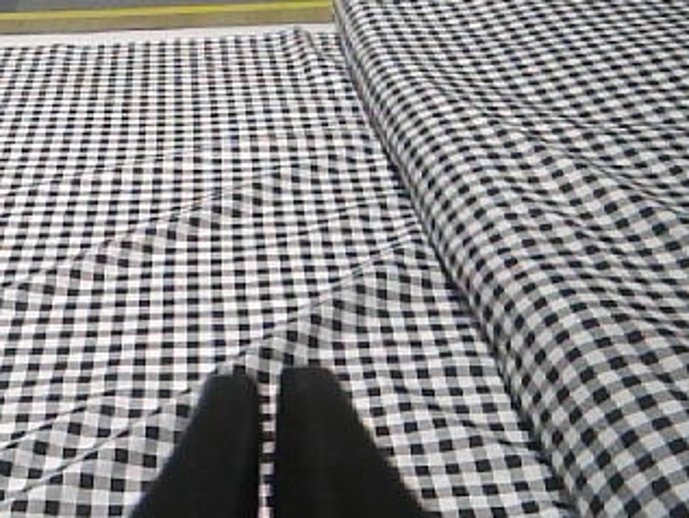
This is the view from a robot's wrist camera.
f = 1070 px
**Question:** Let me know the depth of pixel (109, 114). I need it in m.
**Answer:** 1.223

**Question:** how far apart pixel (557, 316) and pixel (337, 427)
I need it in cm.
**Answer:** 67.9

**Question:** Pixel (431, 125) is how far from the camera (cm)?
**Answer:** 104.3

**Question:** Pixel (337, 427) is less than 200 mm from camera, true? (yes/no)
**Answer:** yes

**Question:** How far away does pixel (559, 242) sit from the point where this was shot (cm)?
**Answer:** 84.9

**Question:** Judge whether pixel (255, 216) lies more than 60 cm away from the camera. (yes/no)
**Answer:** yes

